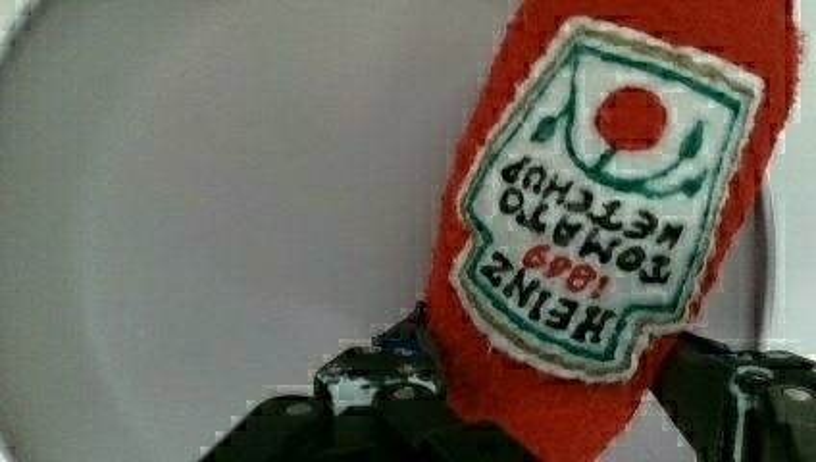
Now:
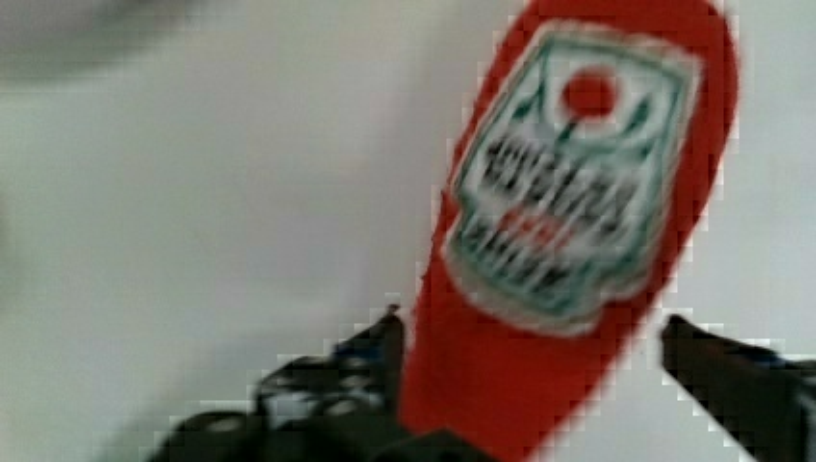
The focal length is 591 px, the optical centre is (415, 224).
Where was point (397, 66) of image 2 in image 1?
out of view
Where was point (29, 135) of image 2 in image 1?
out of view
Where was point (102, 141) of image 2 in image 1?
out of view
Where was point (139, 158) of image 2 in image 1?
out of view
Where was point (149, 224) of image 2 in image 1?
out of view
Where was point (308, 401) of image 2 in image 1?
on the gripper
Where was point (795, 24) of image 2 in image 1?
out of view
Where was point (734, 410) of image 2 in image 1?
on the gripper
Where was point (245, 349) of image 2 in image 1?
out of view
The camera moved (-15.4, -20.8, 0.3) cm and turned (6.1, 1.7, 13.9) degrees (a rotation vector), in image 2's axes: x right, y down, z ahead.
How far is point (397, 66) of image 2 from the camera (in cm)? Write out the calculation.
Same point in image 1: out of view, so can't triangulate
Depth by eye ≈ 19.5 cm
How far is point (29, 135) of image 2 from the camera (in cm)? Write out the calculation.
Same point in image 1: out of view, so can't triangulate
Depth by eye ≈ 19.2 cm
